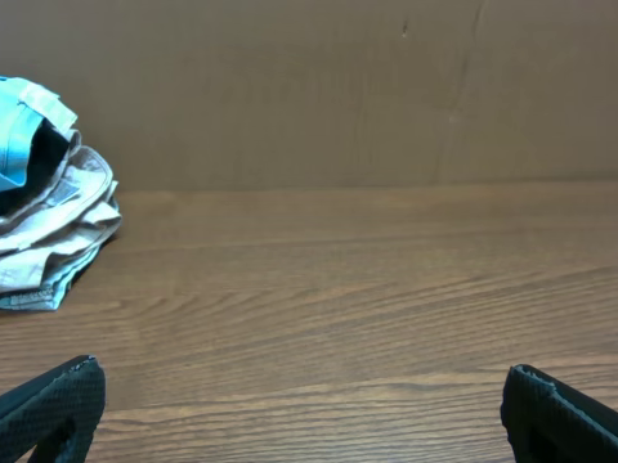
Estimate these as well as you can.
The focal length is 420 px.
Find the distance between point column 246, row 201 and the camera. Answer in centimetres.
58.4 centimetres
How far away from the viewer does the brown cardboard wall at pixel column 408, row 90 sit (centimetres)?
58.9 centimetres
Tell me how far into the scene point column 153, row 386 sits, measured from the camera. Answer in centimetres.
30.2 centimetres
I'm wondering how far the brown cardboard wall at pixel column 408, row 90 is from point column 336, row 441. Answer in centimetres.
47.8 centimetres
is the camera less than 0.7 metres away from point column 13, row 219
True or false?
True
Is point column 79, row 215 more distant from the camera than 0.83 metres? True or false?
False
